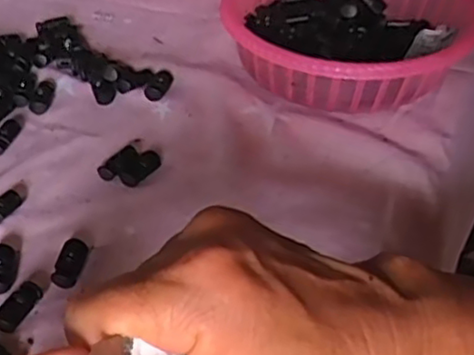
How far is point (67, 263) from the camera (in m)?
0.343
